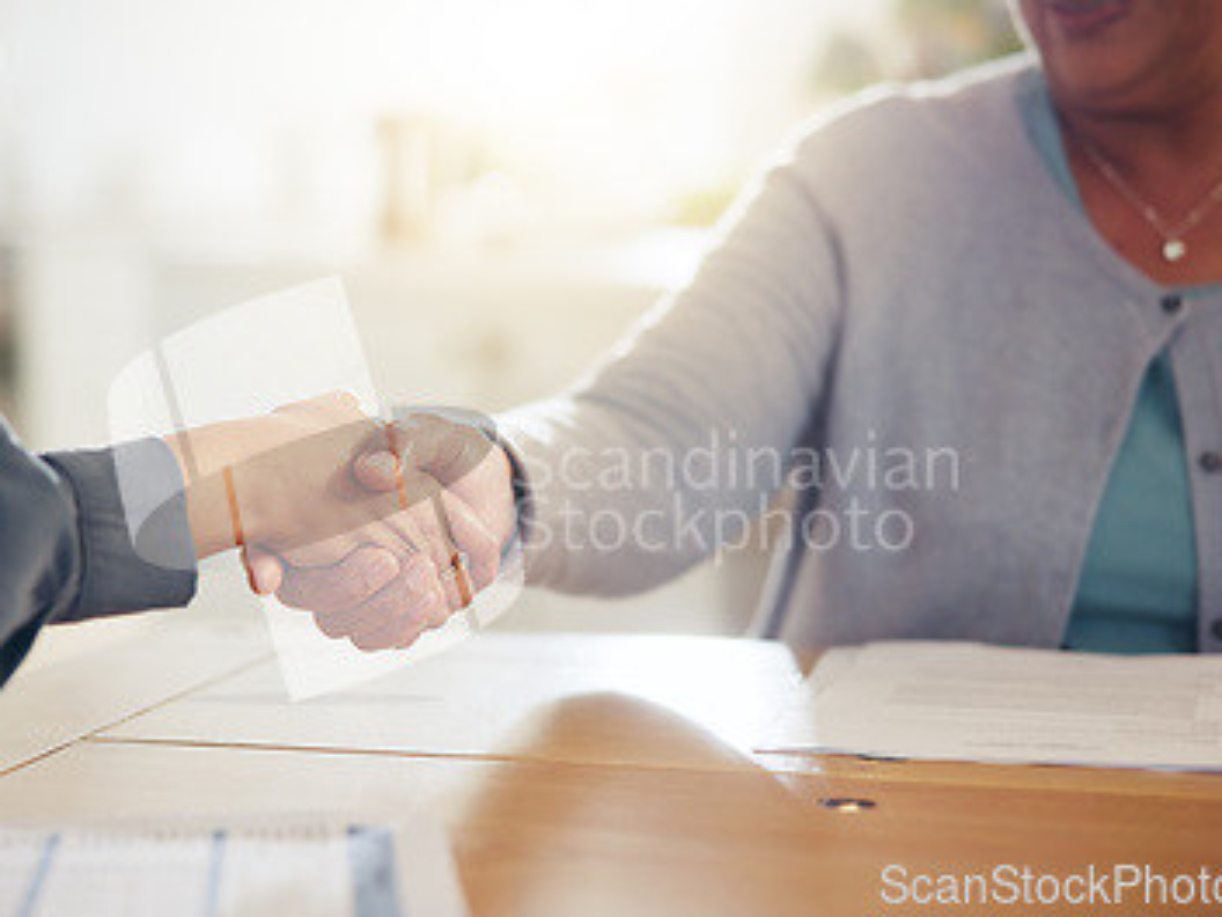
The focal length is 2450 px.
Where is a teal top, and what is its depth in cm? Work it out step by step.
Pixel: (1136, 498)
Edges: (1039, 81), (1157, 651)
Size in pixels = √((1157 - 1039)² + (651 - 81)²) = 582 px
Physical size ≈ 38.3 cm
Distance from the camera = focal length × physical size / size in pixels = 2450 × 38.3 / 582 = 161.2 cm
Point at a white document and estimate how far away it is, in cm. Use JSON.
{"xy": [1043, 706], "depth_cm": 131.6}
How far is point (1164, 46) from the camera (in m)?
1.603
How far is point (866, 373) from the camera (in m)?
1.722
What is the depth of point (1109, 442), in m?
1.623
